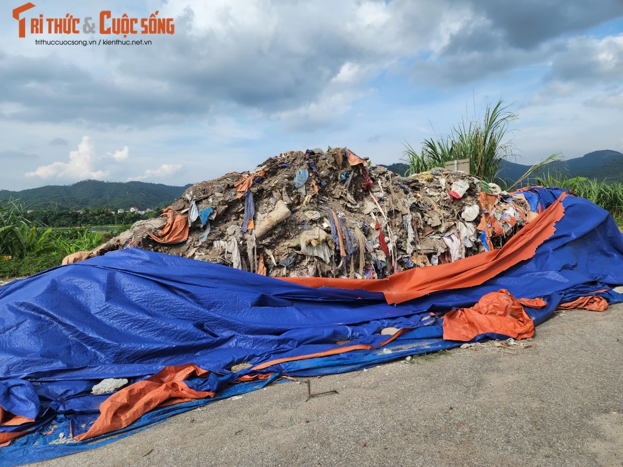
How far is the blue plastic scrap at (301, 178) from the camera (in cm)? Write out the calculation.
Endpoints: (303, 168), (298, 188)
Real span ≈ 26.5 cm
Span in pixels = √((303 - 298)² + (188 - 168)²) = 21 px
Focal length ≈ 400 px
Depth = focal length × real span / span in pixels = 400 × 26.5 / 21 = 504.8 cm
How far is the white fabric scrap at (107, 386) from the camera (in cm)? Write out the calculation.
Endpoints: (91, 389), (128, 381)
Real span ≈ 27.4 cm
Span in pixels = √((128 - 91)² + (389 - 381)²) = 38 px
Depth = focal length × real span / span in pixels = 400 × 27.4 / 38 = 288.4 cm
